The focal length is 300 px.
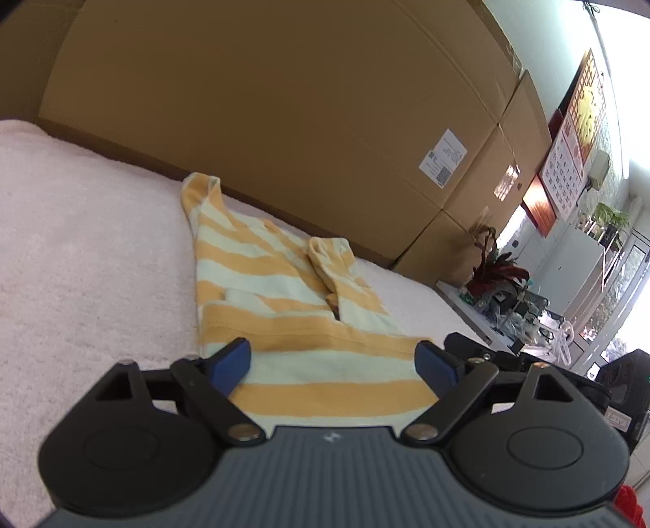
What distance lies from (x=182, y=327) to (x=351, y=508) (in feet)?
0.51

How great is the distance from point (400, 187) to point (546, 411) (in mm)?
469

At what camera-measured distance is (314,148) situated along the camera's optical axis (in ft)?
1.30

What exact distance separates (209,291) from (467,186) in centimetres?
53.7

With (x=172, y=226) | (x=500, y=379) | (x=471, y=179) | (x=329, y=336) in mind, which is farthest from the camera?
(x=471, y=179)

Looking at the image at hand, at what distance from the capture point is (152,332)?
14.7 centimetres

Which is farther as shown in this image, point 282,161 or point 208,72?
point 282,161

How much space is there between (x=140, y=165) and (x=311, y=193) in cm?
25.0

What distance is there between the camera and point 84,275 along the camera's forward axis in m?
0.14

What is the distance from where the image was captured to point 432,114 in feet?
1.39

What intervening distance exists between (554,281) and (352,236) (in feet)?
3.27

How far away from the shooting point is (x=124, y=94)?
248 mm

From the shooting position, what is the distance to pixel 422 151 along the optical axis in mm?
460

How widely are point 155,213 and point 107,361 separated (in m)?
0.18

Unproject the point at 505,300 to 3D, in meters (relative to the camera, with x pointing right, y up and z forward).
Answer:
(0.420, -0.074, 0.656)

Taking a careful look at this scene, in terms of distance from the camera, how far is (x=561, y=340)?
0.82 metres

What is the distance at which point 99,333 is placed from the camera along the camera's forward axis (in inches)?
4.71

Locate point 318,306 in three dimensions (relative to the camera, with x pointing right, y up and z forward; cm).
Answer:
(-1.4, -3.1, 25.8)

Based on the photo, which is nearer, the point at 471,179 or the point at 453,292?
the point at 471,179

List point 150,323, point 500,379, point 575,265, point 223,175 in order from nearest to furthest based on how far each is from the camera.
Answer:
point 500,379 < point 150,323 < point 223,175 < point 575,265

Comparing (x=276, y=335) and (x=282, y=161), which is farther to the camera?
(x=282, y=161)

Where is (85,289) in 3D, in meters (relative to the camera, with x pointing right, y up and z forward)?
(-0.146, -0.011, 0.133)

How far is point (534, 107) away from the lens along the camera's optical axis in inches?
20.34
